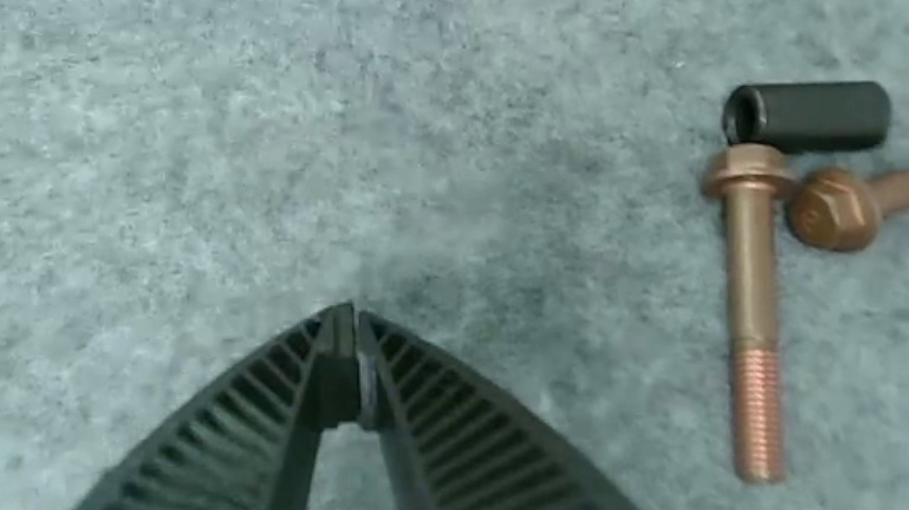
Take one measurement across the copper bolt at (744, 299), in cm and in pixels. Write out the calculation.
True span ~ 7.3 cm
Endpoints: (738, 473), (750, 144)
Apparent span = sqrt((750 - 738)**2 + (473 - 144)**2) = 329 px
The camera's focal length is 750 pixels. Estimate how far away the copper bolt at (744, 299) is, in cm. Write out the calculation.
Depth = focal length * true span / apparent span = 750 * 7.3 / 329 = 16.6 cm
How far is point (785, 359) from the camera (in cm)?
17.3
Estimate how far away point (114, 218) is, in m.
0.176
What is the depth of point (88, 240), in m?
0.173
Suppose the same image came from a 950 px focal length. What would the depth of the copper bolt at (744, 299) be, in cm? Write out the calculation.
Depth = focal length * true span / apparent span = 950 * 7.3 / 329 = 21.1 cm
